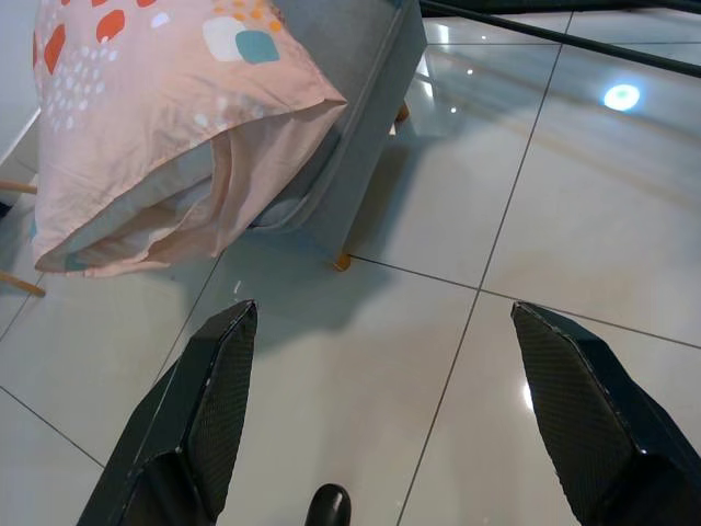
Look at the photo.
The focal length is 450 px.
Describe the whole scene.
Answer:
A gripper with two black jaws is held above a glossy, light-coloured tiled floor. At the upper left, a pink patterned pillow hangs over the edge of a grey upholstered piece of furniture with short wooden legs. A dark cable or bar crosses the upper right, and lights reflect off the floor.
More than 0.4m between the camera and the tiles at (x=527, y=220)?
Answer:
Yes.
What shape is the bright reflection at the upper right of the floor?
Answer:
The bright reflection is roughly oval.
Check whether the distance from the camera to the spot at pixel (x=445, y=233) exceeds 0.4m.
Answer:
Yes.
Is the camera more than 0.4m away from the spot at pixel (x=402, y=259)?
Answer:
Yes.
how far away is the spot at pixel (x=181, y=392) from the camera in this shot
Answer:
0.076m.
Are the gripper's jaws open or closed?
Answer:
The gripper's jaws are open, with a wide gap between them.
